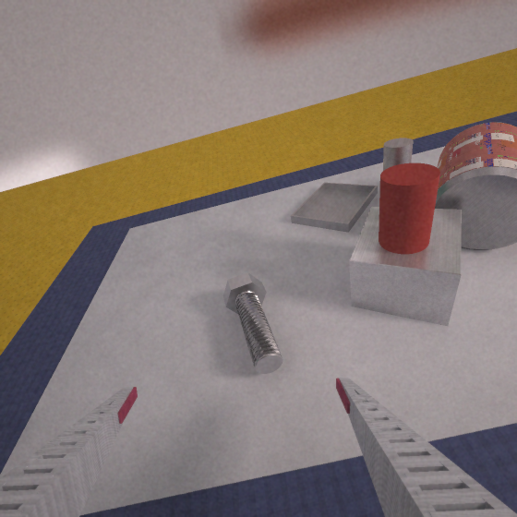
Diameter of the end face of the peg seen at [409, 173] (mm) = 32 mm
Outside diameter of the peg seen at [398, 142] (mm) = 18 mm
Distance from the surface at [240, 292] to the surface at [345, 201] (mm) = 200 mm
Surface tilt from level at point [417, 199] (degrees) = 90 degrees
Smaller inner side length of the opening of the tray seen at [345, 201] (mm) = 67 mm
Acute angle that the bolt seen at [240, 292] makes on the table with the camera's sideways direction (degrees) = 74 degrees
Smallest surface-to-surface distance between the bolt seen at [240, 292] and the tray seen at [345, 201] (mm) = 115 mm
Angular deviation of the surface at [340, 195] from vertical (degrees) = 90 degrees
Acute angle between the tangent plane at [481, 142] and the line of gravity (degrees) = 79 degrees
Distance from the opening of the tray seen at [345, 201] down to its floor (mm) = 8 mm
